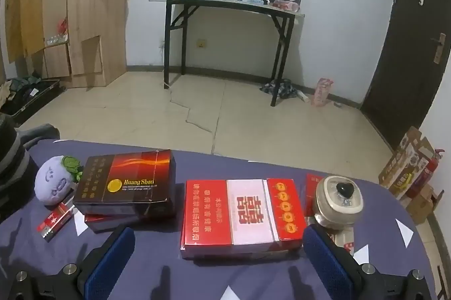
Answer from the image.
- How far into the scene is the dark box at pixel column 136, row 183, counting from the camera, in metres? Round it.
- 0.17 m.
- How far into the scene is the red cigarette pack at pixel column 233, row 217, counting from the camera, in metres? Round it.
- 0.15 m.
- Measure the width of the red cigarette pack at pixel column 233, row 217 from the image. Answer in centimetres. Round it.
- 6 cm.
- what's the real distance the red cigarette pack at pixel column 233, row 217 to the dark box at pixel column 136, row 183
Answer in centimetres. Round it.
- 8 cm.
